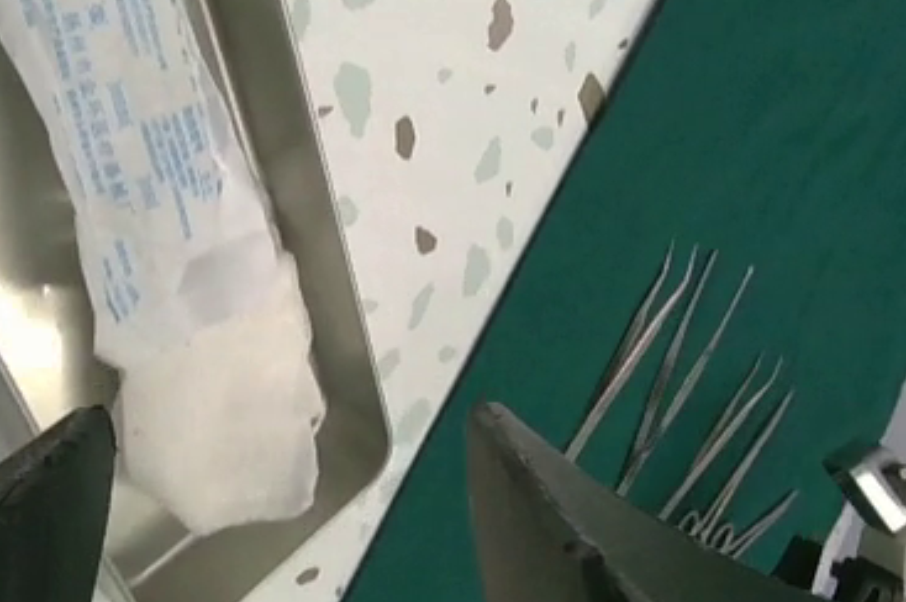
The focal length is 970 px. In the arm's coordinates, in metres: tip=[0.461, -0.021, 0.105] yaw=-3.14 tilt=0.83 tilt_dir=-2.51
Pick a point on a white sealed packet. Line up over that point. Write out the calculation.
White sealed packet: pixel (144, 191)
Where the gripper would land: (80, 282)
Gap right in the picture: about 0.016 m
Gap up in the picture: about 0.016 m
Picture right, in the arm's axes = (cos(yaw), sin(yaw)) = (cos(-3.14), sin(-3.14)) = (-1.000, -0.002)
Picture up, in the arm's axes = (-sin(yaw), cos(yaw)) = (0.002, -1.000)
Move = gap right * picture right + gap up * picture up = 0.016 * (-1.000, -0.002) + 0.016 * (0.002, -1.000) = (-0.016, -0.016) m
New position = tip + move = (0.461, -0.021) + (-0.016, -0.016) = (0.445, -0.037) m
Distance to move = sqrt((-0.016)^2 + (-0.016)^2) = 0.023 m
Lined up before the move (within 0.02 m)? 0.023 >= 0.02, so no
